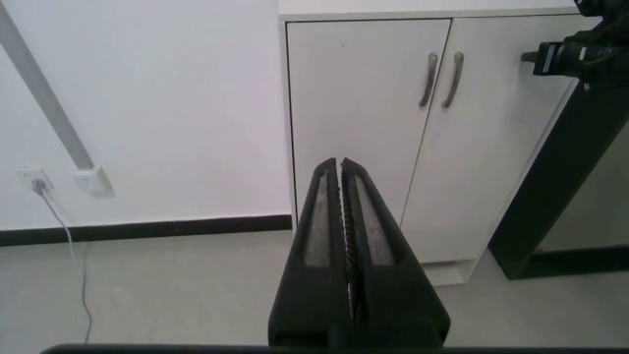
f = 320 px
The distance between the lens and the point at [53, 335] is 81.2 cm.
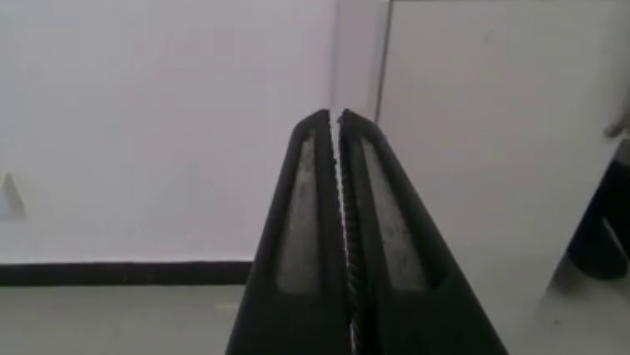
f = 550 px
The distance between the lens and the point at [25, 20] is 64.8 cm.
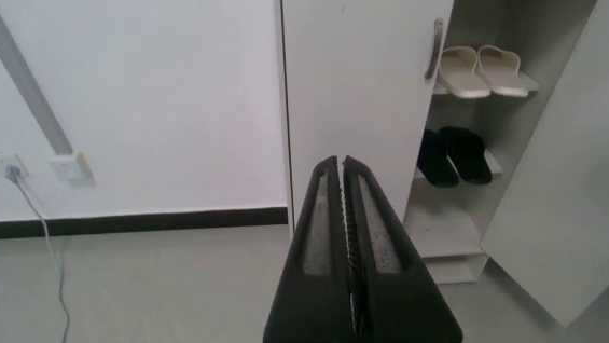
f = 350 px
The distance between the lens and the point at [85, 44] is 71.5 cm.
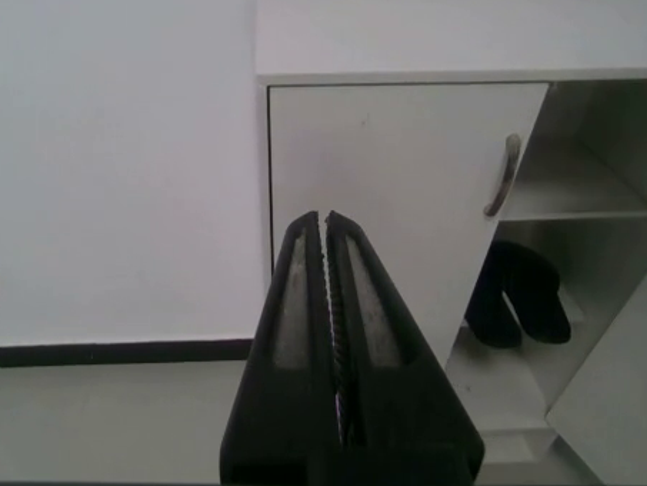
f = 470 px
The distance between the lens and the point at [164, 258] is 78.7 cm.
